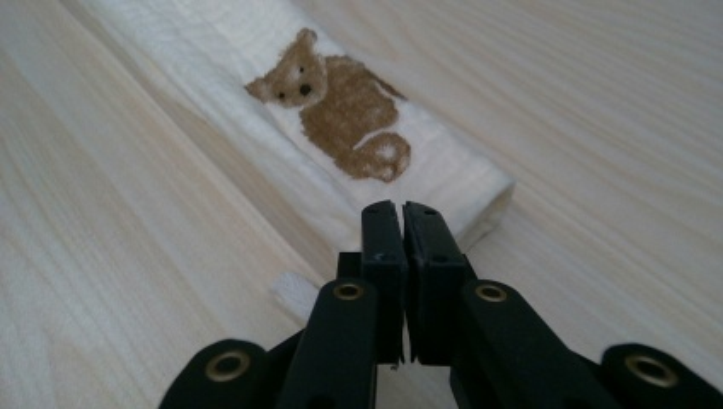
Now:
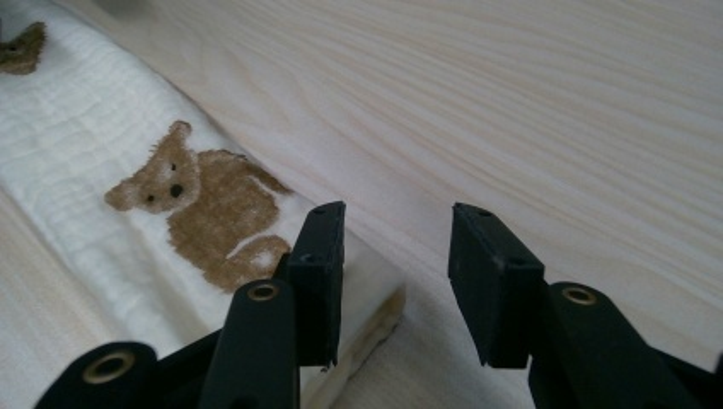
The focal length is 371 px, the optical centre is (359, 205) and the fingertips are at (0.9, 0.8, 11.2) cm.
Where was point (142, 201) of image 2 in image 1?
[275, 97]
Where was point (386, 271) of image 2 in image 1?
[493, 175]
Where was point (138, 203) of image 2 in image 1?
[272, 98]
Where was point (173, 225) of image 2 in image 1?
[304, 119]
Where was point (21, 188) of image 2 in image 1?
[171, 62]
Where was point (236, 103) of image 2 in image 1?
[345, 29]
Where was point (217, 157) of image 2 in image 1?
[342, 62]
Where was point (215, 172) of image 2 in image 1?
[341, 75]
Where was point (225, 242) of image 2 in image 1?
[352, 136]
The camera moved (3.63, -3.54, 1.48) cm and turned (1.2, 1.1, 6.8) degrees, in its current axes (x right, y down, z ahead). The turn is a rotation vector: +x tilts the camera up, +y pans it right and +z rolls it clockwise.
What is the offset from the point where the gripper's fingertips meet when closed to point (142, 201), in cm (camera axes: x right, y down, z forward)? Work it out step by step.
In image 1: (275, 97)
Lens distortion: small
With the camera's turn undone = (275, 97) rotated by (-1.2, -1.1, -6.8) degrees = (256, 116)
Shift in x = 256 − 142 = 114 px
Pixels from centre = 256 − 359 = -103 px
Depth = (focal length × move right − pixels from centre × move ahead) ÷ shift = (371 × 3.63 − (-103) × 1.48) ÷ 114 = (1346.73 − (-152.44)) ÷ 114 = 1499.17 ÷ 114 = 13.2 cm
Right of the camera = (x − centre x) × depth ÷ focal length = (142 − 359) × 13.2 ÷ 371 = -7.7 cm
Down from the camera = (y − centre y) × depth ÷ focal length = (201 − 205) × 13.2 ÷ 371 = -0.1 cm
Offset = (right, down, depth) − fingertips = (-7.7, -0.1, 13.2) − (0.9, 0.8, 11.2) = (-8.6, -0.9, 2.0) cm
Would closing now pinch that exact spot? no
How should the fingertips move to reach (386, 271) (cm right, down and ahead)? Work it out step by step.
In image 1: (493, 175)
Lens distortion: small
With the camera's turn undone = (493, 175) rotated by (-1.2, -1.1, -6.8) degrees = (481, 168)
Shift in y = 168 − 271 = -103 px
Pixels from centre = 168 − 205 = -37 px
Depth = (focal length × move down − pixels from centre × move ahead) ÷ shift = (371 × (-3.54) − (-37) × 1.48) ÷ (-103) = (-1313.34 − (-54.76)) ÷ (-103) = -1258.58 ÷ (-103) = 12.2 cm
Right of the camera = (x − centre x) × depth ÷ focal length = (386 − 359) × 12.2 ÷ 371 = 0.9 cm
Down from the camera = (y − centre y) × depth ÷ focal length = (271 − 205) × 12.2 ÷ 371 = 2.2 cm
Offset = (right, down, depth) − fingertips = (0.9, 2.2, 12.2) − (0.9, 0.8, 11.2) = (0.0, 1.4, 1.0) cm
Would closing now pinch that exact spot? maybe
